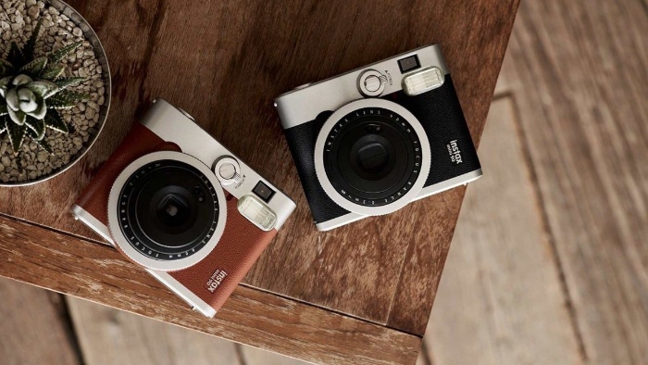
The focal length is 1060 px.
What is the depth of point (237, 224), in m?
0.68
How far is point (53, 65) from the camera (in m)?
0.65
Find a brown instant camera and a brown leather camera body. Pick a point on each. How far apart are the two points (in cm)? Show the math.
Brown instant camera: at (182, 207), depth ≈ 66.8 cm
Brown leather camera body: at (208, 268), depth ≈ 67.8 cm
Difference across the image ≈ 4.2 cm
Depth difference = 67.8 − 66.8 = 1.0 cm
Straight-line distance = √(difference across the image² + depth difference²) = √(4.2² + 1.0²) = 4.3 cm
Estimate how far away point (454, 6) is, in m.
0.72
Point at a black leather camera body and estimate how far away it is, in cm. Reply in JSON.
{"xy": [379, 137], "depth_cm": 67.6}
